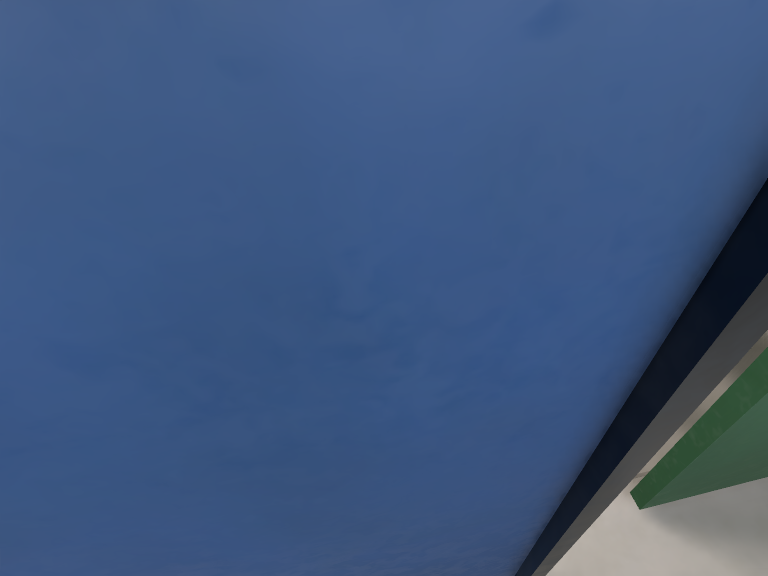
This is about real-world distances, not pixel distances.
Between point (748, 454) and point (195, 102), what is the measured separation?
1396 millimetres

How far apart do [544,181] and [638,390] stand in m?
0.28

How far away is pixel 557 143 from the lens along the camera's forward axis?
19.0cm

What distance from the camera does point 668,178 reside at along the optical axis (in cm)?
21.7

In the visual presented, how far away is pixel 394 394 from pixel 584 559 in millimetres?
1283

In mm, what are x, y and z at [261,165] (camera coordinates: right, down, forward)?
(-49, -49, 170)

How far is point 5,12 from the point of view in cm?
12.2

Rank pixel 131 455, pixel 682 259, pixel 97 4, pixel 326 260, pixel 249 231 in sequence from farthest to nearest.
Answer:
1. pixel 131 455
2. pixel 682 259
3. pixel 326 260
4. pixel 249 231
5. pixel 97 4

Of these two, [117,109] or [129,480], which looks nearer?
[117,109]

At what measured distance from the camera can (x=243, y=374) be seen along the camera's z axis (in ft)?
0.86

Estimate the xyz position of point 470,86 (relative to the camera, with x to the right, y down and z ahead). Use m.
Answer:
(0.033, -0.077, 0.164)

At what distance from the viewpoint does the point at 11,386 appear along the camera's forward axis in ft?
0.76

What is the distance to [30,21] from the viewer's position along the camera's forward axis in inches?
4.91

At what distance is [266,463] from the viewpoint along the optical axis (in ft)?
1.16

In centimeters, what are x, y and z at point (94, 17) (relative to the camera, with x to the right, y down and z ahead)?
(-8.6, -8.0, 12.7)

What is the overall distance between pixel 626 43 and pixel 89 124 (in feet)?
0.65

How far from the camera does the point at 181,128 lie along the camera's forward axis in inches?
6.06

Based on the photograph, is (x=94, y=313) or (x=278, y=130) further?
(x=94, y=313)

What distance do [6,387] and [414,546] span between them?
1.920ft

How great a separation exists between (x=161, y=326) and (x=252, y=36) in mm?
149

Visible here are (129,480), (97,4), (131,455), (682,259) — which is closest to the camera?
(97,4)

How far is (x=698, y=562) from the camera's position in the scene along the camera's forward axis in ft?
3.93

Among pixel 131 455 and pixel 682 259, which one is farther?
pixel 131 455
